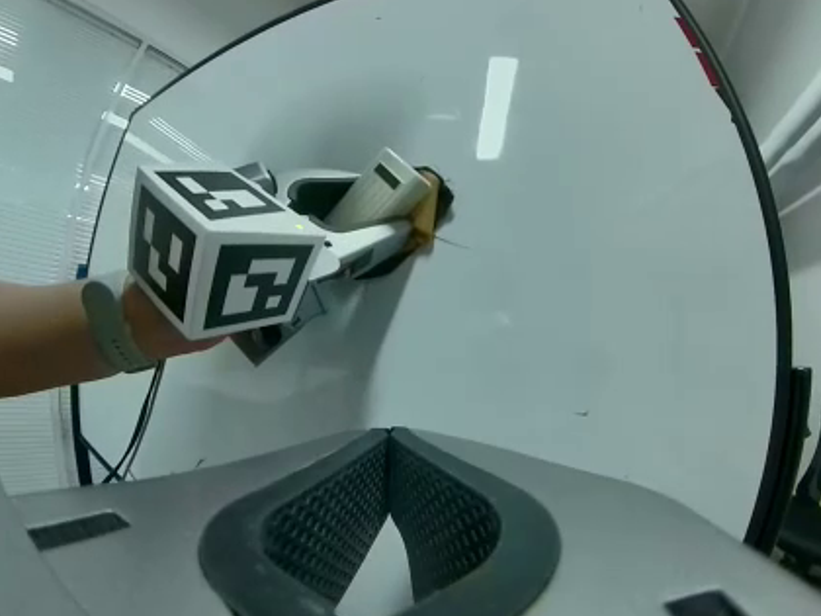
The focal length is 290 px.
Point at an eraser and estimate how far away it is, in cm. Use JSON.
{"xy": [395, 190], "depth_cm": 23.3}
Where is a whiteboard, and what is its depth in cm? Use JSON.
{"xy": [560, 210], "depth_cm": 22.1}
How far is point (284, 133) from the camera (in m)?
0.345
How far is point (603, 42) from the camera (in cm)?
22.4
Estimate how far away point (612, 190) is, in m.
0.206
